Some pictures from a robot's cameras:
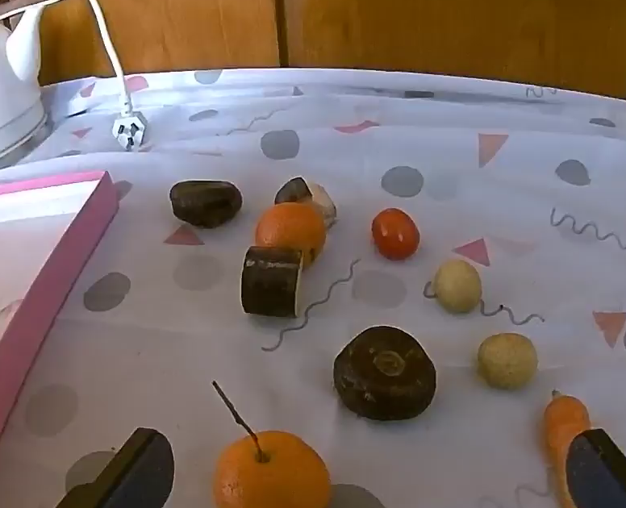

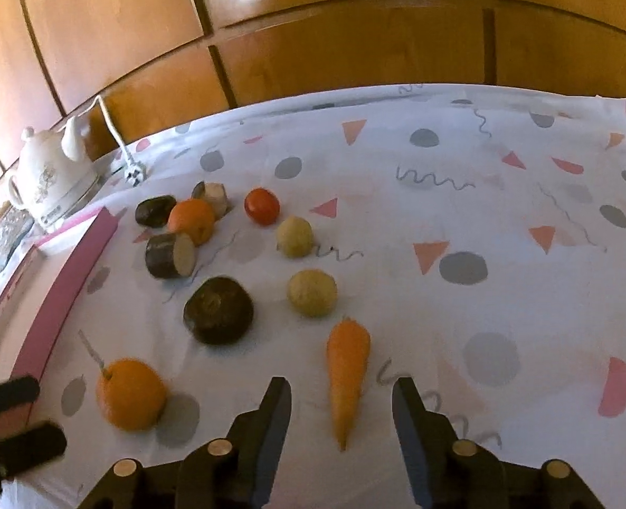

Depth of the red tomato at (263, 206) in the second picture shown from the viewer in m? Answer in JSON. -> {"estimate_m": 0.249}
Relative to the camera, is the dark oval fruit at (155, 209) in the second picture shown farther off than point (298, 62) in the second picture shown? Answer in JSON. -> {"estimate": false}
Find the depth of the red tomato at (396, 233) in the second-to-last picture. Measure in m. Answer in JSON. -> {"estimate_m": 0.280}
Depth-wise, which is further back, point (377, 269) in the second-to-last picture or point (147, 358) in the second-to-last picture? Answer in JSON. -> {"estimate": "point (377, 269) in the second-to-last picture"}
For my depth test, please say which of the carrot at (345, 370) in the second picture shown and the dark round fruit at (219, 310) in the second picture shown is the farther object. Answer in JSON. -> {"estimate": "dark round fruit"}
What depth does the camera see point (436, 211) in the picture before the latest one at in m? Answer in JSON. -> {"estimate_m": 0.327}
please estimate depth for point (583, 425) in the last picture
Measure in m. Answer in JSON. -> {"estimate_m": 0.092}
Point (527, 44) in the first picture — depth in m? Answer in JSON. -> {"estimate_m": 0.445}
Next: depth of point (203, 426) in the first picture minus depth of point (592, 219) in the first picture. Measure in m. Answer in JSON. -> {"estimate_m": -0.109}
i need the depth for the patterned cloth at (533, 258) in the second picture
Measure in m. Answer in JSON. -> {"estimate_m": 0.172}
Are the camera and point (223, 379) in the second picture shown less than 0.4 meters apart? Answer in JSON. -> {"estimate": true}
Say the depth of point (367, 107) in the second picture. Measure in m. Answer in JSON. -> {"estimate_m": 0.385}
